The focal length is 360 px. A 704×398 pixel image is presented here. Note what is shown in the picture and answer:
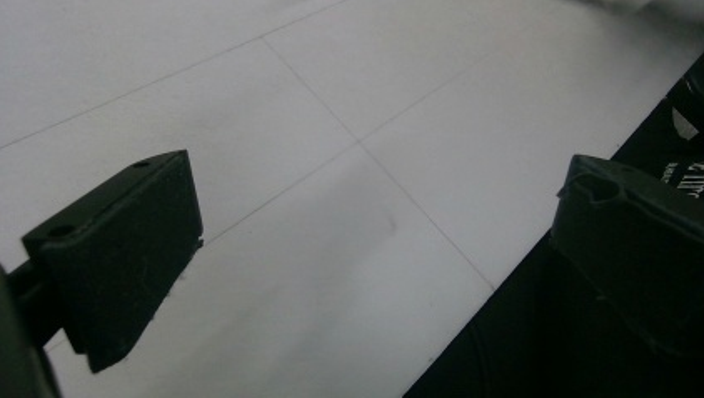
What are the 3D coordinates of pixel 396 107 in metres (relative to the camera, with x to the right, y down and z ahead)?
(0.027, -0.056, 0.221)

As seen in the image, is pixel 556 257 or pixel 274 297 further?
pixel 556 257

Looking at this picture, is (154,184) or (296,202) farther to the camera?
(296,202)

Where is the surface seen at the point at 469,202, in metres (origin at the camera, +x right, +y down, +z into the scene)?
(0.066, 0.002, 0.204)

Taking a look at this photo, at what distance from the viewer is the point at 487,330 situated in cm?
17.8

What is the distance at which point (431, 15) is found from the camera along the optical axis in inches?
10.30

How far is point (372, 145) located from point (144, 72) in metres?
0.131

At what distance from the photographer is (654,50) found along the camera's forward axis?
11.96 inches

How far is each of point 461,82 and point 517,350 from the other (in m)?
0.166

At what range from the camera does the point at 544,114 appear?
0.804 feet

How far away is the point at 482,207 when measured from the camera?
0.205 meters

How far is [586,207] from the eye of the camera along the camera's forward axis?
74 mm

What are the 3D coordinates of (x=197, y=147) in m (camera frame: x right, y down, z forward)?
(-0.079, -0.026, 0.185)

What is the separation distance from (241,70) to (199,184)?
7.5 cm

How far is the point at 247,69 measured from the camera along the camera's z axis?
211 millimetres

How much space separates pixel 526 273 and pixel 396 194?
0.271ft

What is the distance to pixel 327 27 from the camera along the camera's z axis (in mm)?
237

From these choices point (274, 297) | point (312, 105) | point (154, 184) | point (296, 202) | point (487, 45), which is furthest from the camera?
point (487, 45)

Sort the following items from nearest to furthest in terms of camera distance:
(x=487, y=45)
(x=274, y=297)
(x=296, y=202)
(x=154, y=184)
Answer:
1. (x=154, y=184)
2. (x=274, y=297)
3. (x=296, y=202)
4. (x=487, y=45)

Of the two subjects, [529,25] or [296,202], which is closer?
[296,202]

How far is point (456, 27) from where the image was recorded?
0.262m

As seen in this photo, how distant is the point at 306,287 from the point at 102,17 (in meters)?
0.193

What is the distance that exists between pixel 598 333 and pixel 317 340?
14.5 centimetres
